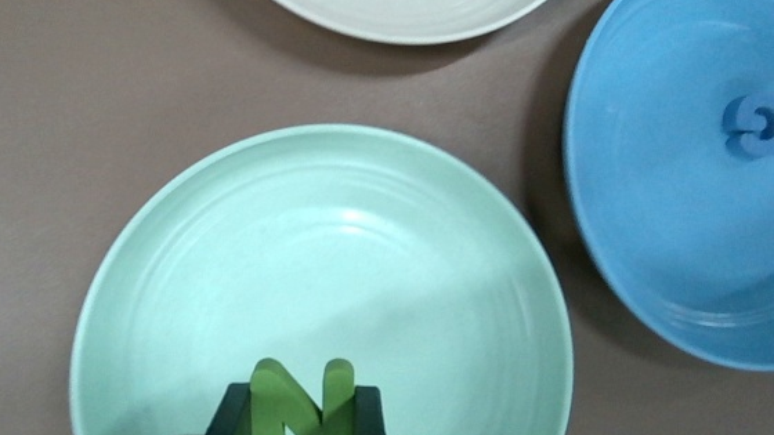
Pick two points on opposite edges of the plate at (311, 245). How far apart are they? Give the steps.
True size ≈ 18.7 cm
Edges: (89, 293), (564, 308)
Size in the image = √((564 − 89)² + (308 − 293)²) = 475 px
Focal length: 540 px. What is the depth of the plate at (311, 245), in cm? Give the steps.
Depth = focal length × true size / size in the image = 540 × 18.7 / 475 = 21.3 cm
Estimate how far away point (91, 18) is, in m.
0.224
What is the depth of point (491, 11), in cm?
23.3
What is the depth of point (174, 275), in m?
0.216
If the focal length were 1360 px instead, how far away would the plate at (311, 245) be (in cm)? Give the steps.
Depth = focal length × true size / size in the image = 1360 × 18.7 / 475 = 53.5 cm
